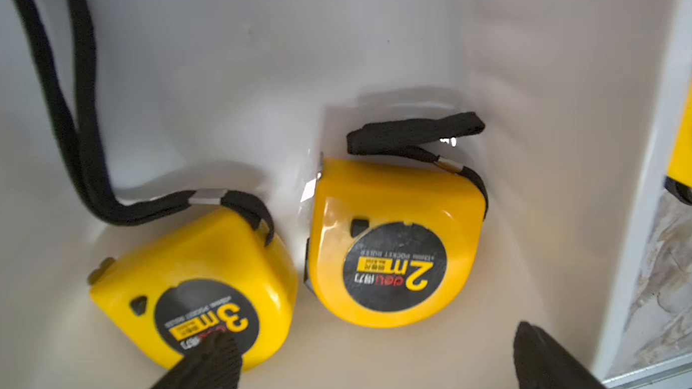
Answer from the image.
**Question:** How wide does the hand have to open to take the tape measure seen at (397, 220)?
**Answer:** 5.6 cm

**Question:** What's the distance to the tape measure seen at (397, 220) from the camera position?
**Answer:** 10.6 cm

